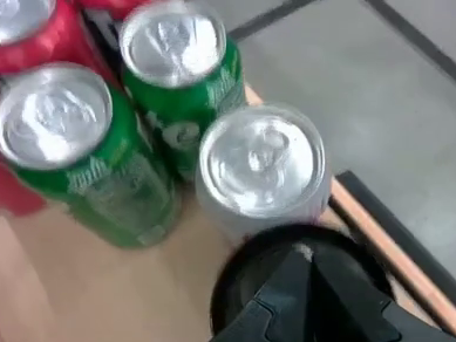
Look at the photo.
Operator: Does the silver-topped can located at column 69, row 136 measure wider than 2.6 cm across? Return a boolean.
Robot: True
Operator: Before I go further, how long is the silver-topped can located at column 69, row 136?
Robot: 12.0 cm or so.
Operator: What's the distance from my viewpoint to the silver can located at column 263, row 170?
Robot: 16.4 cm.
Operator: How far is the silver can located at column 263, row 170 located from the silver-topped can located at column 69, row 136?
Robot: Around 8.8 cm, point to point.
